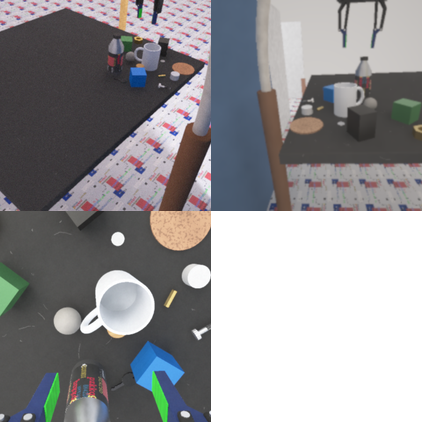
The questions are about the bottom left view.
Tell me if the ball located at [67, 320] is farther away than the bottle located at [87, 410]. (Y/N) Y
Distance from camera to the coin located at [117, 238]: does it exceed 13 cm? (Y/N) Y
